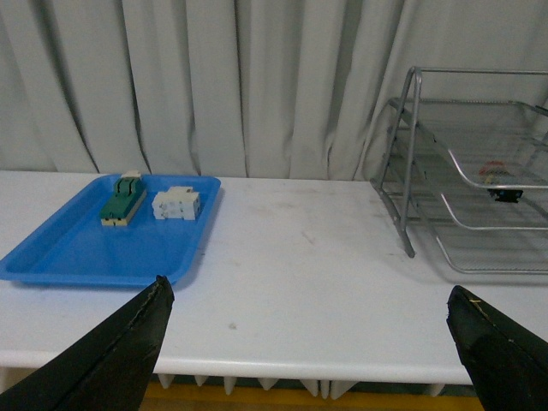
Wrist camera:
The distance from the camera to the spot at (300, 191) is 73 cm.
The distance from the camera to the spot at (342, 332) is 41 cm.
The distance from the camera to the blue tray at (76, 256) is 54 cm.
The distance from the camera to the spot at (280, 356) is 38 cm.
